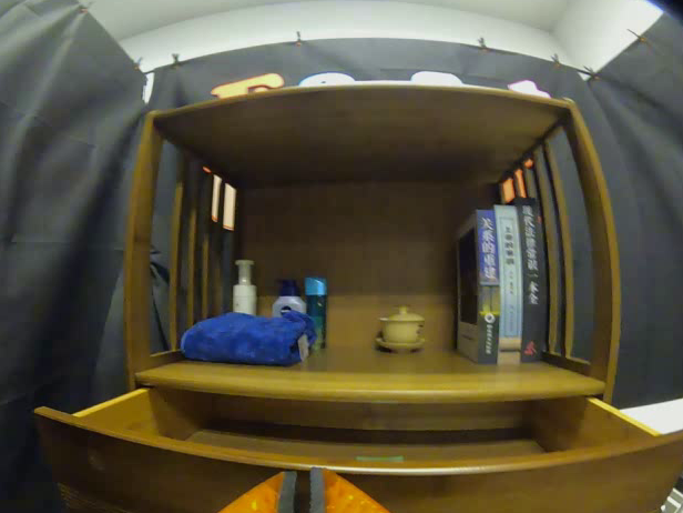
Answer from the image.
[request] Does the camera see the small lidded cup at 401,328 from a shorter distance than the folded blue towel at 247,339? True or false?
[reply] False
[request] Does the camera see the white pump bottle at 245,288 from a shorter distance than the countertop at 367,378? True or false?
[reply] False
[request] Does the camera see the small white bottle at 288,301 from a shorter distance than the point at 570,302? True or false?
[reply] False
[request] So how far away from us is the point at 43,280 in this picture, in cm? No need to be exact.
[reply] 70cm
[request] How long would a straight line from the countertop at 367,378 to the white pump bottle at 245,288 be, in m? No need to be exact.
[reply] 0.37m
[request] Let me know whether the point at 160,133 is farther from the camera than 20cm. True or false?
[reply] True
